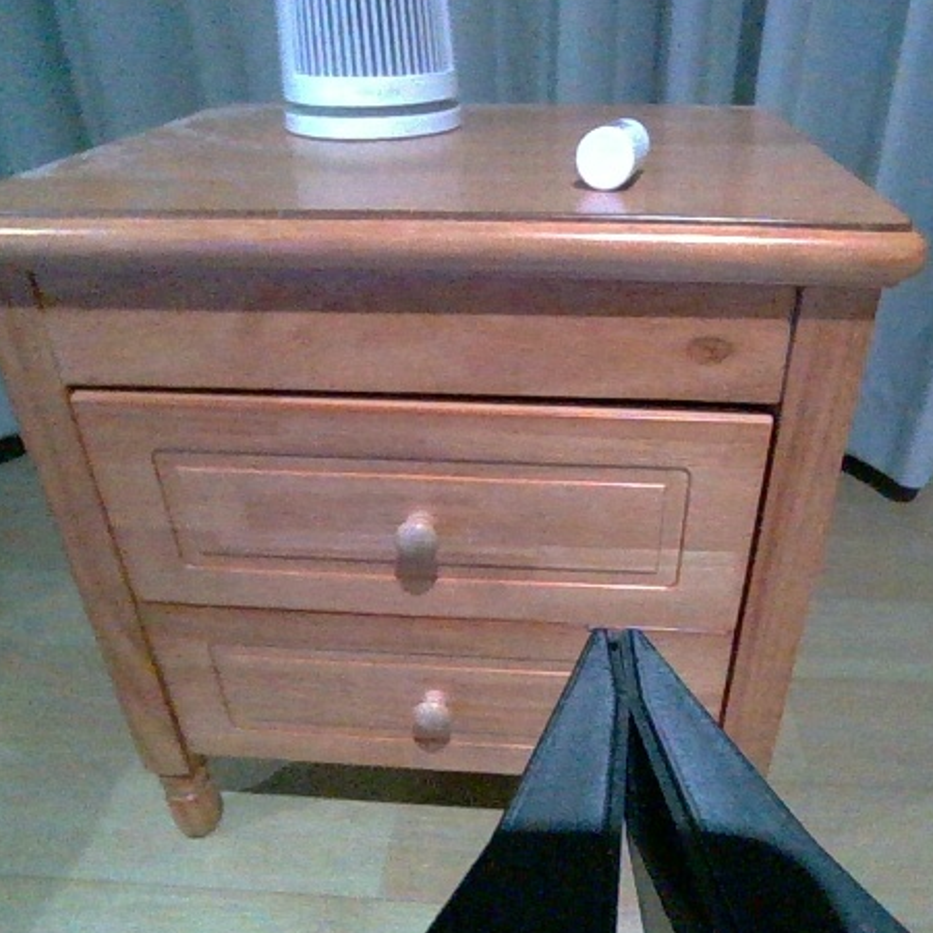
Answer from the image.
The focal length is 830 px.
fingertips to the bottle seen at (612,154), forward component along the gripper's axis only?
0.356 m

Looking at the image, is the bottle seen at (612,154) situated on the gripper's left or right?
Right

